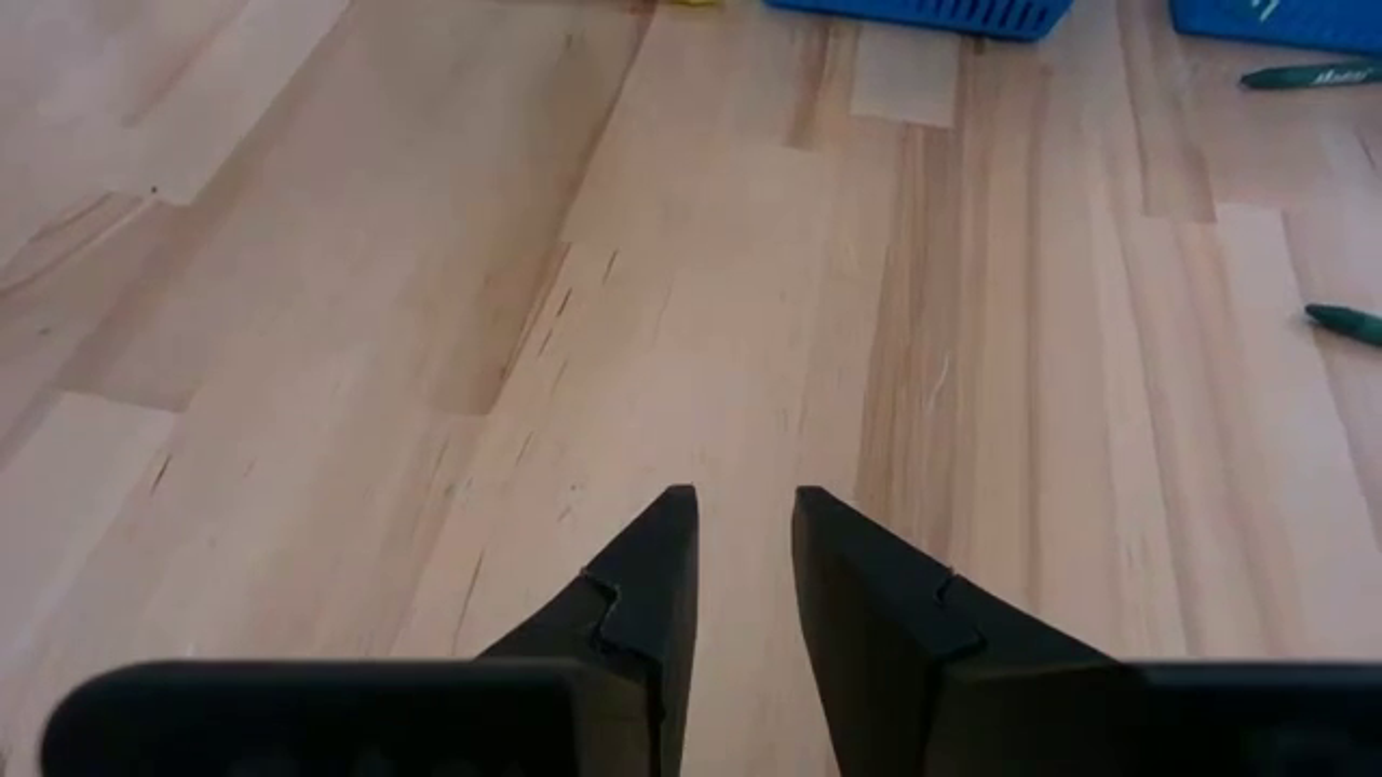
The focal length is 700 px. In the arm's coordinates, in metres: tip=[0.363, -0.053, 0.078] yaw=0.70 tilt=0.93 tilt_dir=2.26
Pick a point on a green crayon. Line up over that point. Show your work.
Green crayon: at (1346, 322)
Where the gripper would land: (718, 642)
Error right in the picture: about 0.205 m
Error up in the picture: about 0.099 m
Picture right, in the arm's axes = (cos(yaw), sin(yaw)) = (cos(0.70), sin(0.70)) = (0.765, 0.644)
Picture up, in the arm's axes = (-sin(yaw), cos(yaw)) = (-0.644, 0.765)
Move = error right * picture right + error up * picture up = 0.205 * (0.765, 0.644) + 0.099 * (-0.644, 0.765) = (0.093, 0.208) m
Goal = tip + move = (0.363, -0.053) + (0.093, 0.208) = (0.456, 0.155) m
Distance to move = sqrt(0.093^2 + 0.208^2) = 0.228 m
Lined up before moving (within 0.02 m)? 0.228 >= 0.02, so no
